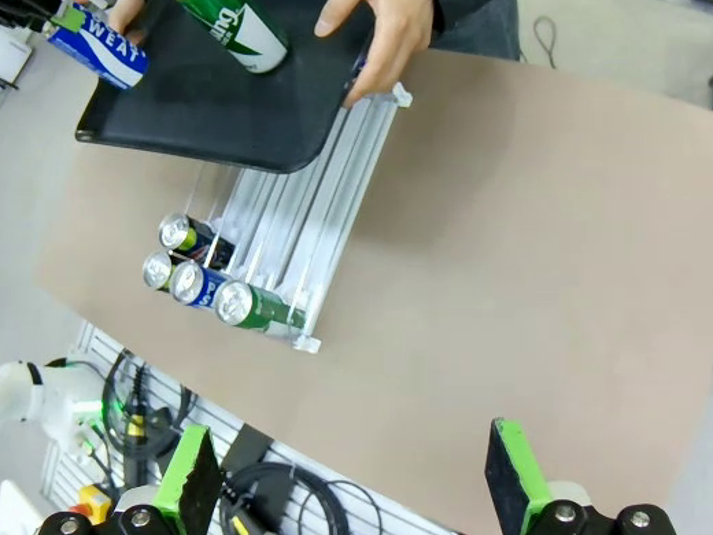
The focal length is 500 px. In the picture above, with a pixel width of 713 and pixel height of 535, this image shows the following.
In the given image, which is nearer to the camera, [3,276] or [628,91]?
[628,91]

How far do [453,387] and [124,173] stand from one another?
0.72 meters

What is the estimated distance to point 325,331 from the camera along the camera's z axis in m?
0.64

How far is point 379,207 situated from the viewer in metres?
0.66

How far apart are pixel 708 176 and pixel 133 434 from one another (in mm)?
1042

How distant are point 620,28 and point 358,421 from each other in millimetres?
1685

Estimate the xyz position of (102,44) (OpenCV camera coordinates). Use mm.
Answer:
(-271, -238, 449)

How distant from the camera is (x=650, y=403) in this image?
0.47 m

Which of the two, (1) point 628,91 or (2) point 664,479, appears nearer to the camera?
(2) point 664,479

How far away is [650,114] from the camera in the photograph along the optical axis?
0.54m

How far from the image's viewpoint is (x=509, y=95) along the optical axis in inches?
24.45

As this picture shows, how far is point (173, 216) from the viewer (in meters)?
0.63

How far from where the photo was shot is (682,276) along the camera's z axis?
0.49m

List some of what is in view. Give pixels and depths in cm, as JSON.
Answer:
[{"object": "table", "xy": [540, 251], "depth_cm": 56.2}]

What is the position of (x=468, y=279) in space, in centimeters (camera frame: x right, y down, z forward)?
(13.4, 1.4, 58.8)

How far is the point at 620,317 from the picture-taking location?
0.51 metres

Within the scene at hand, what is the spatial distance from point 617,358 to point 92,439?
0.96 m

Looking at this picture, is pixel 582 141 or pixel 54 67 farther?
pixel 54 67
